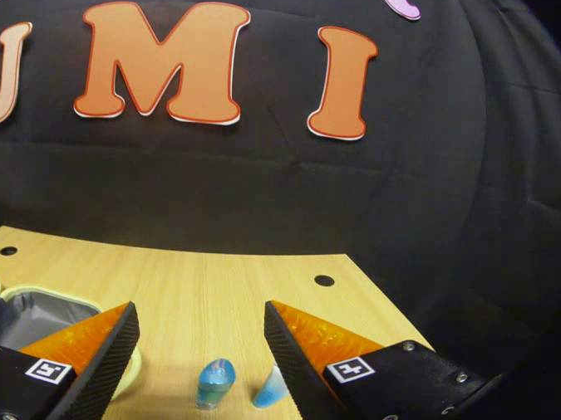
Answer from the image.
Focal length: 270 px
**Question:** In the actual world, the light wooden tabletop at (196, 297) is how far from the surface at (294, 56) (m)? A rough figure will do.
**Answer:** 0.59 metres

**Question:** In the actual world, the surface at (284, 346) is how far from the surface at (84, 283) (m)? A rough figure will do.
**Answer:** 0.50 metres

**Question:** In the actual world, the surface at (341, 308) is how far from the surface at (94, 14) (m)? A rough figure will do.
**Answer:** 0.89 metres

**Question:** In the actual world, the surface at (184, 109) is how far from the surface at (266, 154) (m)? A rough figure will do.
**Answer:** 0.20 metres

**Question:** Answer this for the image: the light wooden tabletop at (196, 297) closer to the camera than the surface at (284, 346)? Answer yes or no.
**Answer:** no

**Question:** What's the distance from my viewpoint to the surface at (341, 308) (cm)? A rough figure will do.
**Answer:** 55 centimetres

